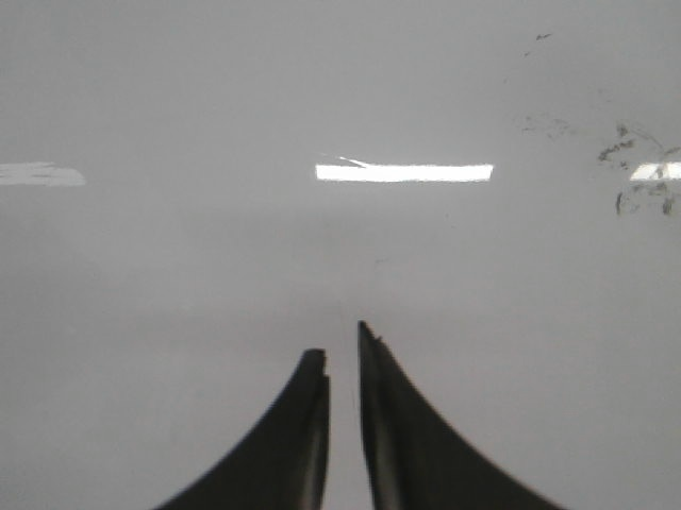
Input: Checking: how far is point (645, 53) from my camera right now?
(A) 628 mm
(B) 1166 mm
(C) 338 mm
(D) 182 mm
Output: (C)
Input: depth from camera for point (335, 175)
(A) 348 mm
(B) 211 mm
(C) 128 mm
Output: (A)
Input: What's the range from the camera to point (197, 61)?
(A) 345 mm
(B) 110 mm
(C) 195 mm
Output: (A)
